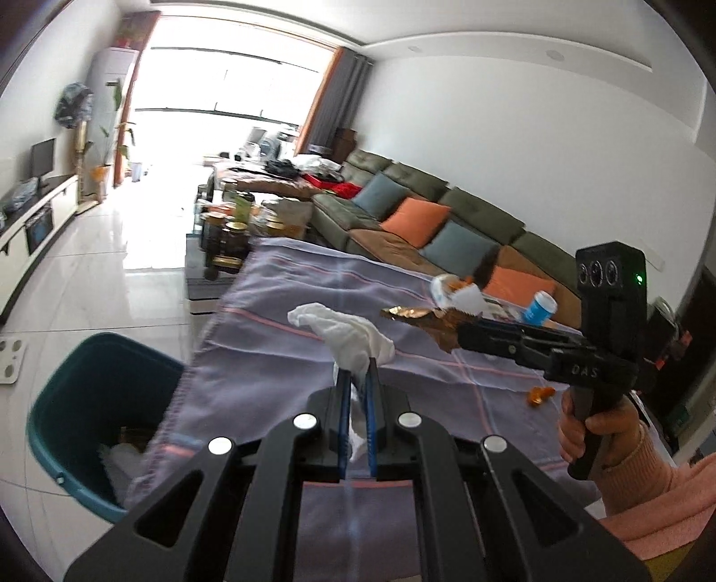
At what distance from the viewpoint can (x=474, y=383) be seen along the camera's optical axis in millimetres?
304

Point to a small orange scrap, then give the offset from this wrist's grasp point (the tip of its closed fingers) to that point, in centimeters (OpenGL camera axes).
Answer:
(539,395), offset (25.5, -10.4, -18.1)

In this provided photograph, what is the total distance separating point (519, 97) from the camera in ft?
4.978

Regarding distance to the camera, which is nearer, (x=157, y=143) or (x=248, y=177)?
(x=248, y=177)

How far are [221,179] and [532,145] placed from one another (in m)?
2.369

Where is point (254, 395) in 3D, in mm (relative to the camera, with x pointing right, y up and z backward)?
(-82, -77, -194)

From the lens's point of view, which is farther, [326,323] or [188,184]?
[188,184]

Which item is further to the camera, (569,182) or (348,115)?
(348,115)

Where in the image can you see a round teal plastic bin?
(67, 399)

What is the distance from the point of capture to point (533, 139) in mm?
1518

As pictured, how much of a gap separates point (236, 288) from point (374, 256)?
4.489 feet

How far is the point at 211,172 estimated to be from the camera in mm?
1318

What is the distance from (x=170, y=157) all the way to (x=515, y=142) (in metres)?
4.625

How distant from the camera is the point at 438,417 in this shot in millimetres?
244

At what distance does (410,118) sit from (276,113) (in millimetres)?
2786

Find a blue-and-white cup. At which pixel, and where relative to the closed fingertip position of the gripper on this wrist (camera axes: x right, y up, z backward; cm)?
(539,308), offset (39.4, 1.2, -38.0)

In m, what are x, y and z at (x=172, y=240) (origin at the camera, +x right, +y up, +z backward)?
(-1.407, 0.430, -1.689)

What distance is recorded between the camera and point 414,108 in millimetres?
2450

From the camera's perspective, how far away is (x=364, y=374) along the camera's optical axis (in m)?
0.113

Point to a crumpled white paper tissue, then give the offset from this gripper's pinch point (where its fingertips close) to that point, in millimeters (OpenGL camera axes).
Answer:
(345, 334), offset (-6, 19, 14)

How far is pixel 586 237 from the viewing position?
1310mm

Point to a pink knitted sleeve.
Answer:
(649,484)
